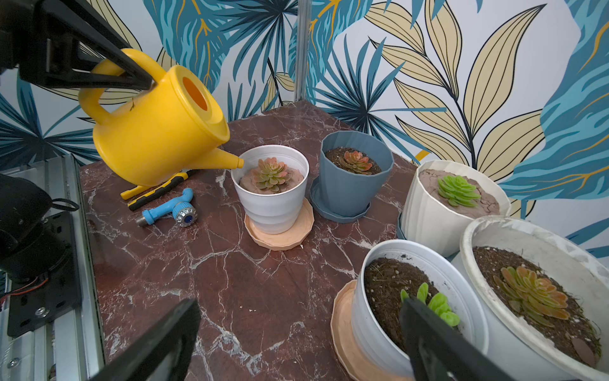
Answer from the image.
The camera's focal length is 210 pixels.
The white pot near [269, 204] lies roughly 230 millimeters from the fingertips.
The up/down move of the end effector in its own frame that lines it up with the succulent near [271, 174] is 53 millimeters down.
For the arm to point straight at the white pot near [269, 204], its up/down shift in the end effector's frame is 76 millimeters down.
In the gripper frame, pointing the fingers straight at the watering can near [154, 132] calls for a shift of 160 millimeters left and 34 millimeters up.
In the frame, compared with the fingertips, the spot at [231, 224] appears higher.
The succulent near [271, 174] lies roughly 276 millimeters from the fingertips.
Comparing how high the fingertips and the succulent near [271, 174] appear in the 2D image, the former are lower.
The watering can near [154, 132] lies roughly 235 millimeters from the fingertips.
